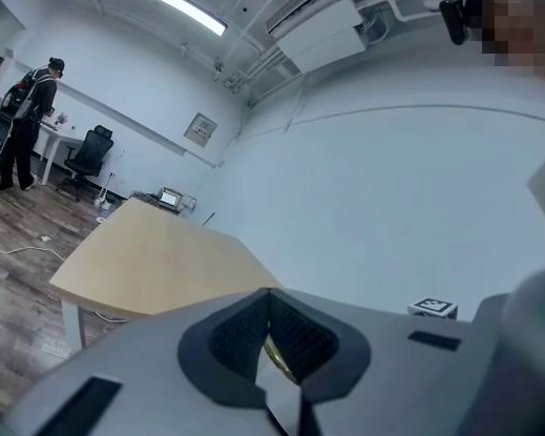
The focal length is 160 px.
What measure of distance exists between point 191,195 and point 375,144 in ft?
9.925

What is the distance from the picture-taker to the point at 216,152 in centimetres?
285.4

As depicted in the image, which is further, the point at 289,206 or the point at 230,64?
the point at 230,64

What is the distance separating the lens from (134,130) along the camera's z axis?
196.8 cm

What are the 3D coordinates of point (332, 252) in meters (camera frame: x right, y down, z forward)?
(0.338, 0.197, 0.864)

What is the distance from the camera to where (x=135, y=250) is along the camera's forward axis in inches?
18.91

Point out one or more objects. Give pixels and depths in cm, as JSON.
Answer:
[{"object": "table", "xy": [150, 262], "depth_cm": 48.2}]

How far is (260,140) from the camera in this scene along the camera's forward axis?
6.640 feet

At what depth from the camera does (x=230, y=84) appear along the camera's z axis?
2382 millimetres

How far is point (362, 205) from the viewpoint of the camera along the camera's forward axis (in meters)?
0.821

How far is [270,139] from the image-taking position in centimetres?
183.7

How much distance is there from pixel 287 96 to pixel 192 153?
1.942 m

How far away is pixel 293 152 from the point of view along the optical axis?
4.639 feet

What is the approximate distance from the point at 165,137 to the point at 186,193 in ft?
3.699

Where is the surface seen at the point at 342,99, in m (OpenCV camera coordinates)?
(0.676, -1.108, 1.212)

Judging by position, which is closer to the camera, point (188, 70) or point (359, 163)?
point (359, 163)

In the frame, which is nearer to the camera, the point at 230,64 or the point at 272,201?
the point at 272,201

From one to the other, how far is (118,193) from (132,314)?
314.5 cm
